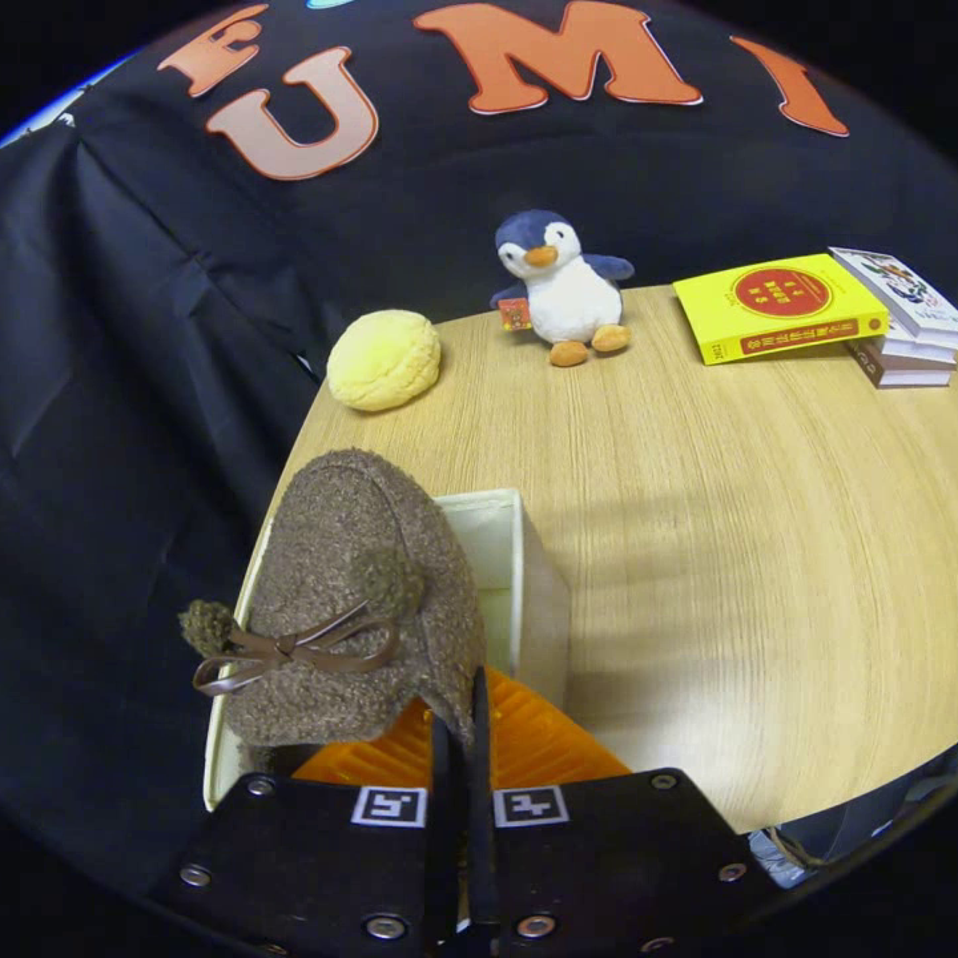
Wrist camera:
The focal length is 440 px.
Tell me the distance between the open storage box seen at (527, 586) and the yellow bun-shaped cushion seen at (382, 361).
419 mm.
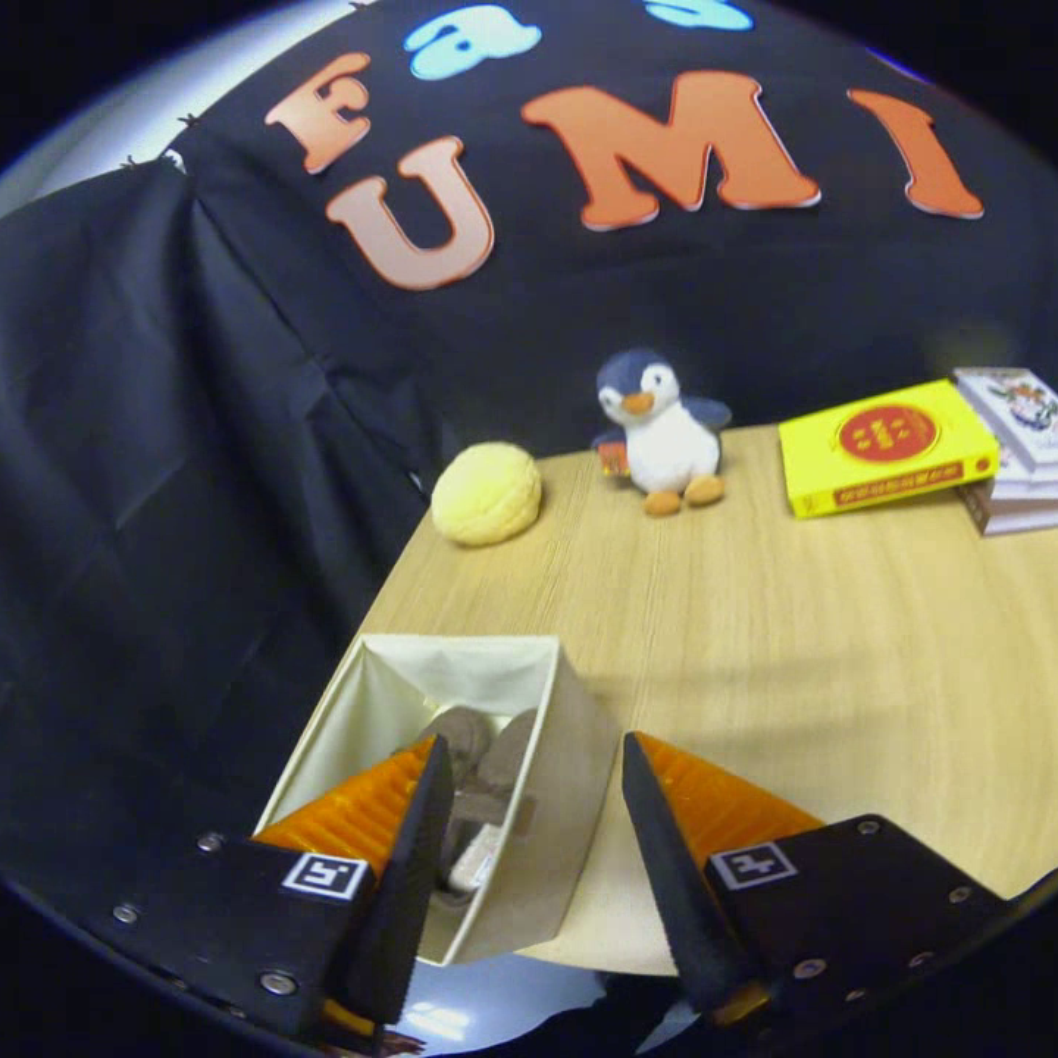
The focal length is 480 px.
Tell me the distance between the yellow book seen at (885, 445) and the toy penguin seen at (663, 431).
274 mm.
